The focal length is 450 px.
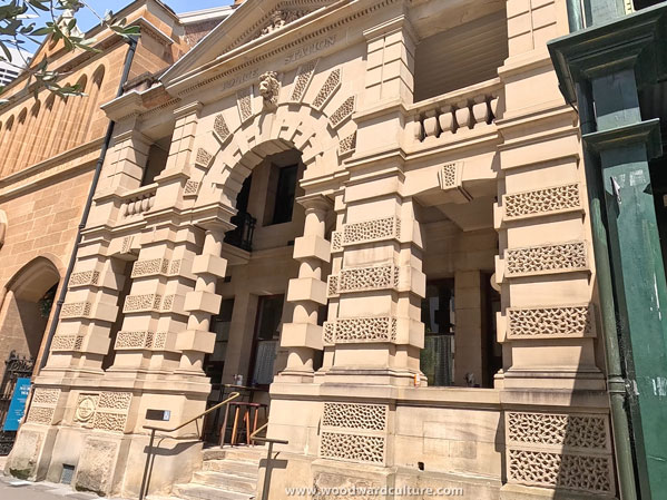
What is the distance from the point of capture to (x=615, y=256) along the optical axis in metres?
2.98

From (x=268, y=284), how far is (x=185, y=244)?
261 centimetres

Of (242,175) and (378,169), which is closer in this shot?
(378,169)

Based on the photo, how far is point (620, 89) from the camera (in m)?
3.23

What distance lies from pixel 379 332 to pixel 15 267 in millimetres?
13826

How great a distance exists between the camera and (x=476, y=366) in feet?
28.2

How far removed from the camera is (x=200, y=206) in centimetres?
1057

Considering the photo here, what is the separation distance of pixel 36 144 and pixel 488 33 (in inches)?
655

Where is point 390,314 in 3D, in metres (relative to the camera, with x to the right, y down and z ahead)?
(0.86, 0.97, 6.73)

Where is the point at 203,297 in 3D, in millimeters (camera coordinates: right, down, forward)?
(-2714, 1011, 9845)

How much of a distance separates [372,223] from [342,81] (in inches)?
135

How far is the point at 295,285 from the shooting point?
27.4ft

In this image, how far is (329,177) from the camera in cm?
863

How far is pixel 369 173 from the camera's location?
7.79m

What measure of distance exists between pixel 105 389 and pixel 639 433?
10.4m

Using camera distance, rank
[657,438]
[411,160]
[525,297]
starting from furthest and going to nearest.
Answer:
[411,160] > [525,297] > [657,438]

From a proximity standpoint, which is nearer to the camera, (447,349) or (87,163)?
(447,349)

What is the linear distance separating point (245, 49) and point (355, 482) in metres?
9.46

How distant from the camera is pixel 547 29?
21.8ft

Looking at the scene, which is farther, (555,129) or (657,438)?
(555,129)

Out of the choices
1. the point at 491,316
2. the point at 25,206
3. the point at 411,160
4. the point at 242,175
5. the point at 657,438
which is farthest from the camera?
the point at 25,206

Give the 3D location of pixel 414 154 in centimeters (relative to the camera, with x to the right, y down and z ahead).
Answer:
(137, -160, 750)

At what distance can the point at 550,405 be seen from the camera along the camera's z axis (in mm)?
5022
